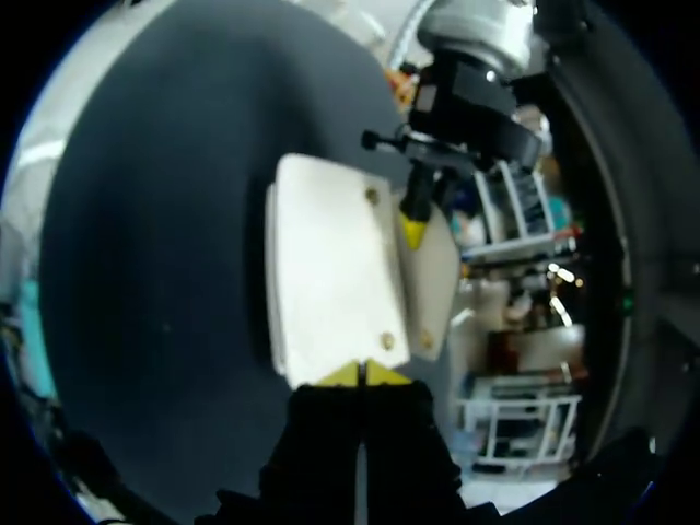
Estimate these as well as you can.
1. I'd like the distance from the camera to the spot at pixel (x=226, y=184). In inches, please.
About 7.4 inches.
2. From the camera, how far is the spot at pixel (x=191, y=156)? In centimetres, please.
About 15.7 centimetres.
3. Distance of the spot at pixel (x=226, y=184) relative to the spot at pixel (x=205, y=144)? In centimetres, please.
About 5.2 centimetres.
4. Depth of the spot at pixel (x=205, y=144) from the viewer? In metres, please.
About 0.167 metres.
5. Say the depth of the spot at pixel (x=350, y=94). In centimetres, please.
About 38.8 centimetres.
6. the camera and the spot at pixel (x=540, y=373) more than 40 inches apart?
Yes.
